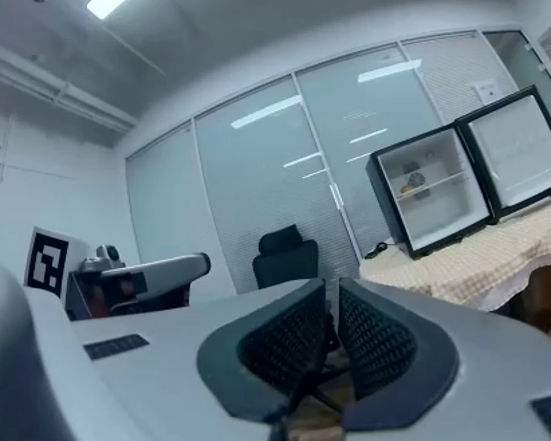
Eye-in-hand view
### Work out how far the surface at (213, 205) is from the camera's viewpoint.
approximately 1.86 m

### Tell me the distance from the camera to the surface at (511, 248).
approximately 0.35 m

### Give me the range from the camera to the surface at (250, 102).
approximately 1.74 m

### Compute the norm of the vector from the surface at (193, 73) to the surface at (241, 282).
approximately 2.22 m

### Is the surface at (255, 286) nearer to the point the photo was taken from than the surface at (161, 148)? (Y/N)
Y

